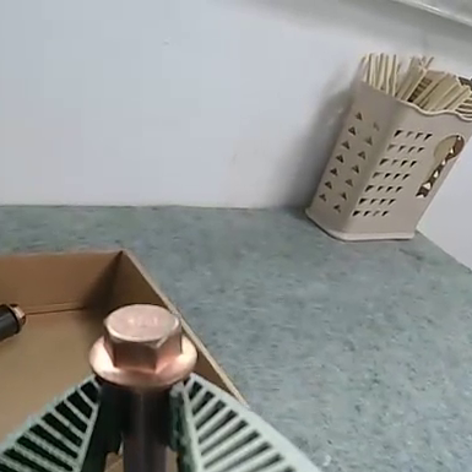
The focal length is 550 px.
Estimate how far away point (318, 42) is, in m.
0.547
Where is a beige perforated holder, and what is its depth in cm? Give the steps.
Position in the image: (395, 153)
Opposite edges: (364, 239), (416, 107)
Size in pixels = √((416 − 364)² + (239 − 107)²) = 142 px
True size ≈ 15.7 cm
Depth = focal length × true size ÷ size in pixels = 550 × 15.7 ÷ 142 = 60.8 cm
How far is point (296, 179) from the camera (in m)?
0.648
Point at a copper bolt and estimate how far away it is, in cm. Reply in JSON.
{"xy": [144, 354], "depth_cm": 10.6}
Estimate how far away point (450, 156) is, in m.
0.653
